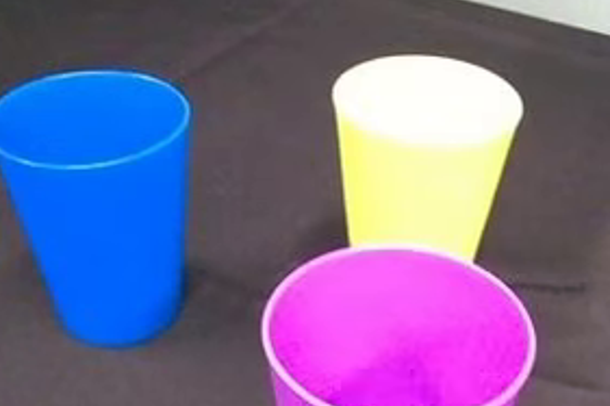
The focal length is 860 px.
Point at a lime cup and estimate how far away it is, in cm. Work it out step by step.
Pixel: (424, 153)
Edge pixels: (337, 144), (505, 164)
Apparent span = sqrt((505 - 337)^2 + (164 - 144)^2) = 169 px
Physical span: about 5.7 cm
Depth = focal length * physical span / apparent span = 860 * 5.7 / 169 = 29.0 cm
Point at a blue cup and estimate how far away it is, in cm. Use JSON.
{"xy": [94, 200], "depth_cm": 25.8}
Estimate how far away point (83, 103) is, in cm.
30.1
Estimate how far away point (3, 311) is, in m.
0.320
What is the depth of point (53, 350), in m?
0.306
